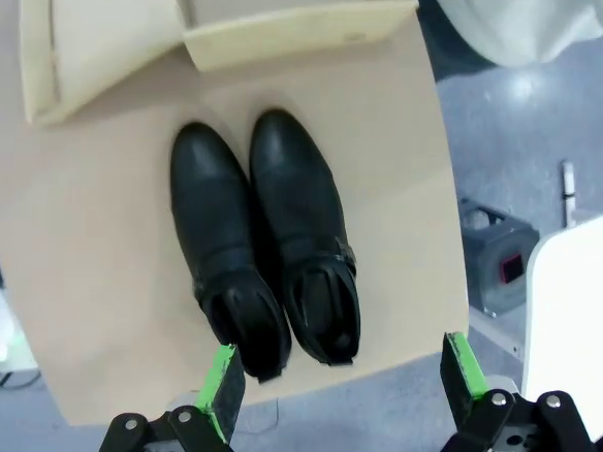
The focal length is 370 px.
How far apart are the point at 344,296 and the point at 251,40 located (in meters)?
0.253

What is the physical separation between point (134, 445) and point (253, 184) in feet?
1.011

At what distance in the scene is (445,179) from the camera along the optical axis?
434 mm

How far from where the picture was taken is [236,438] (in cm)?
143.6

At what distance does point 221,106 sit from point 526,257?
1.021 meters

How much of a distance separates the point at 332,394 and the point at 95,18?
1.518 m

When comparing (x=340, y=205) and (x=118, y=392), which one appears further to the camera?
(x=118, y=392)

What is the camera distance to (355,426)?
59.07 inches

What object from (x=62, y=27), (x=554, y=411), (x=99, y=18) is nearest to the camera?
(x=554, y=411)

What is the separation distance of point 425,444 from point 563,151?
5.177 feet

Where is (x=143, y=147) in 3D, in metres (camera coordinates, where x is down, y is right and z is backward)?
(-0.088, -0.176, -0.385)

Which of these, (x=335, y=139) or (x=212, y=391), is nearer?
(x=212, y=391)

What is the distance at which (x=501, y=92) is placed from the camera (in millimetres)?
1348

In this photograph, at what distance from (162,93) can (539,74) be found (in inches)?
65.65

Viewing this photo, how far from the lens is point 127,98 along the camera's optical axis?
374 millimetres

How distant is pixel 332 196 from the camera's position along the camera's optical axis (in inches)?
14.85

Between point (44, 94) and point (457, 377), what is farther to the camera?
point (44, 94)

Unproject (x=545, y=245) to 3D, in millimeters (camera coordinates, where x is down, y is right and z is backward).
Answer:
(26, 343, -448)

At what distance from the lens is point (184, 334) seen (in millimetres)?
422

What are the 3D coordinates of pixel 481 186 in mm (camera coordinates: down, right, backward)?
(-163, 732, -1397)

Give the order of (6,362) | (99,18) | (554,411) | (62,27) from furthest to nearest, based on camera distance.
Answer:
(6,362) > (62,27) > (99,18) > (554,411)

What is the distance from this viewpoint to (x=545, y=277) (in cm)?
45.6

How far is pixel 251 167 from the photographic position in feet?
1.214
